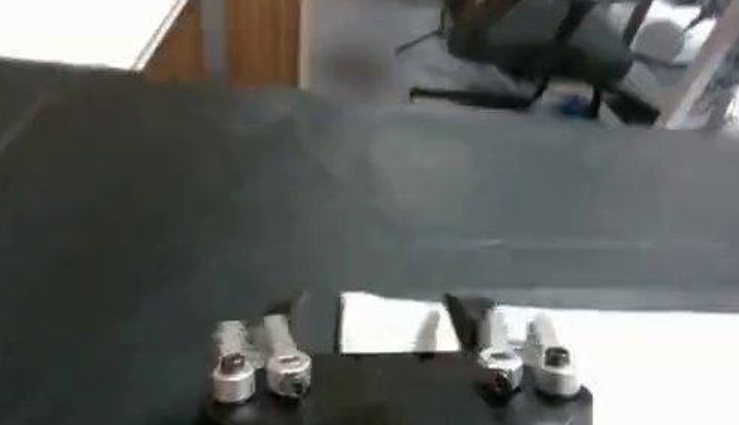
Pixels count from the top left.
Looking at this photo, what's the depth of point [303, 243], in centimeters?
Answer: 26.2cm
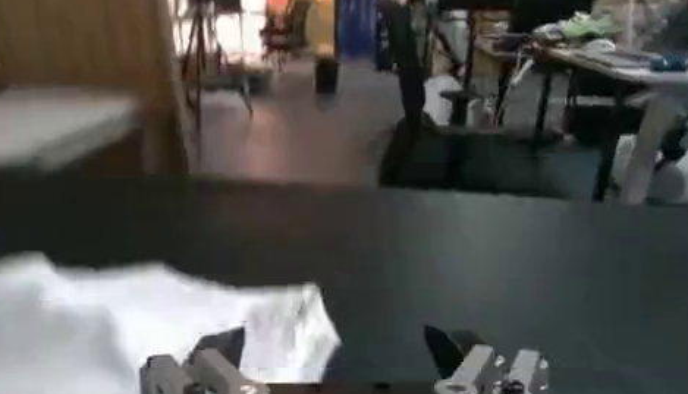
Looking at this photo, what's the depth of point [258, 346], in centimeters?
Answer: 28.4cm
